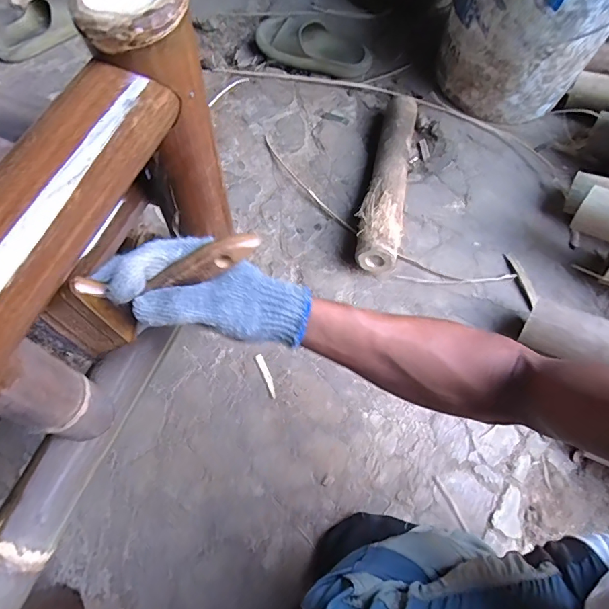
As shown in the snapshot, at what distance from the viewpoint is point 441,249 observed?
2.421 feet

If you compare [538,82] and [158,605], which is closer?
[158,605]

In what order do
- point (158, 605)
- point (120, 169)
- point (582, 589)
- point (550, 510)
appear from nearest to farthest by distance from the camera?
point (120, 169), point (582, 589), point (158, 605), point (550, 510)

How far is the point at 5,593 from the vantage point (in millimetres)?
345

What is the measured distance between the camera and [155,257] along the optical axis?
0.315 metres

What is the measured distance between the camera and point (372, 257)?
2.223ft

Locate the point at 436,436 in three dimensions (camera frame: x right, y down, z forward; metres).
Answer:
(0.191, 0.191, 0.620)

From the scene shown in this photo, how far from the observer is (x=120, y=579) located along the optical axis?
54.3 centimetres

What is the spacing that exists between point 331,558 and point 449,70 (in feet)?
2.797

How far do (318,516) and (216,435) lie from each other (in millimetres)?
179

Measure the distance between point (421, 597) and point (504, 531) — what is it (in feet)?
1.344

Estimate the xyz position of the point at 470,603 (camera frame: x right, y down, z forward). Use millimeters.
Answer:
(104, 187, 268)

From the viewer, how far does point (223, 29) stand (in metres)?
0.960

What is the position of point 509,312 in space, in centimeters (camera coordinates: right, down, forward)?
(33.5, 1.4, 70.2)

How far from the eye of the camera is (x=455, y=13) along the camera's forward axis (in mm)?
736

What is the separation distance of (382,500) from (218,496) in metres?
0.224

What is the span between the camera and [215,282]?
1.077 feet

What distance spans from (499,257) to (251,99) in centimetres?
57.6

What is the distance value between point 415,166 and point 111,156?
0.696 m

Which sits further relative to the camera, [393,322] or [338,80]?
[338,80]

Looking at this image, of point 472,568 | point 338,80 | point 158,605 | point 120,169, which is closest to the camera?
point 120,169

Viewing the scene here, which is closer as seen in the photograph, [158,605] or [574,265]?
[158,605]

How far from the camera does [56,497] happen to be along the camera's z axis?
374 millimetres
